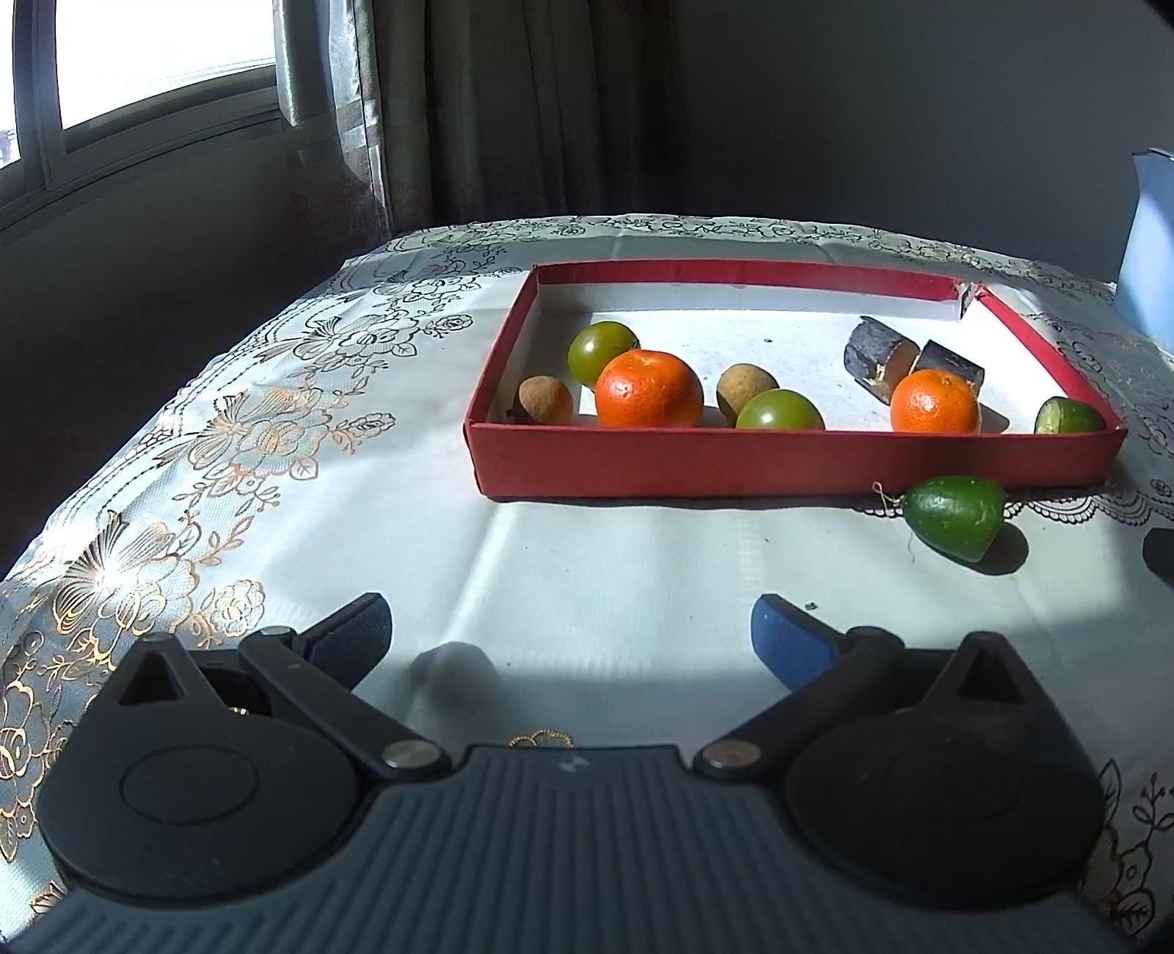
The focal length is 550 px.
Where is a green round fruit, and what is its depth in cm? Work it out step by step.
Location: (601, 343)
Edges: (571, 374), (624, 326)
Size in the image = √((624 − 571)² + (374 − 326)²) = 72 px
Real size ≈ 3.3 cm
Depth = focal length × real size ÷ size in the image = 550 × 3.3 ÷ 72 = 25.2 cm
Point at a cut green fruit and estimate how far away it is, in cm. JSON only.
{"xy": [955, 514], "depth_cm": 15.4}
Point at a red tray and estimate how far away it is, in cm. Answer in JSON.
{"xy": [519, 461], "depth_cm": 19.5}
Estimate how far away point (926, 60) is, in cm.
75.2
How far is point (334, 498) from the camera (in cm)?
21.5
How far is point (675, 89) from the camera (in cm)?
106.2
